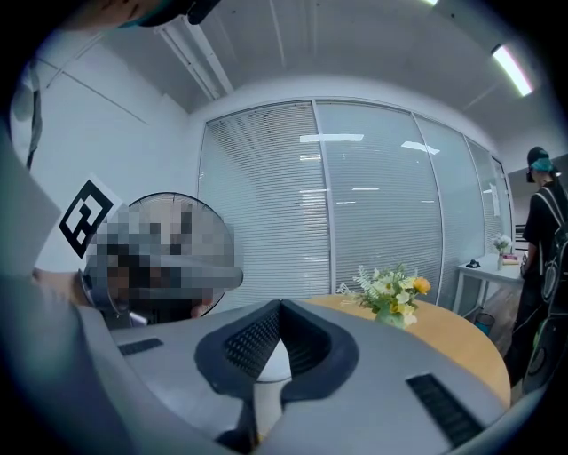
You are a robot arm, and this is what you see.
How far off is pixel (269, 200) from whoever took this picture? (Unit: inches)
Looks like 38.1 inches.
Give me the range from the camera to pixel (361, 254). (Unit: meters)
Approximately 0.880 meters.
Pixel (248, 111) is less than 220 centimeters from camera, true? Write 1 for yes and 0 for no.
1
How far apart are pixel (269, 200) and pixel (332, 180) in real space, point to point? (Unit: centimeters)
That's roughly 48.1 centimeters.
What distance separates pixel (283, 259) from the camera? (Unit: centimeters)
It's 96.1 centimeters away.
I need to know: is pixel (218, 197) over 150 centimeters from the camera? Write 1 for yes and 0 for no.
0
